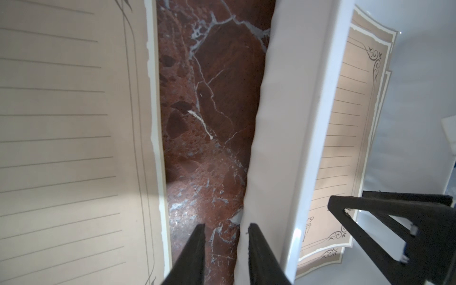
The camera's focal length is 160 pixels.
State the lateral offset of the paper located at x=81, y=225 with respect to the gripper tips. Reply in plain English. 89 mm left to line up with the paper located at x=81, y=225.
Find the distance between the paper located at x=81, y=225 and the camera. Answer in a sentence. It's 97 mm away.
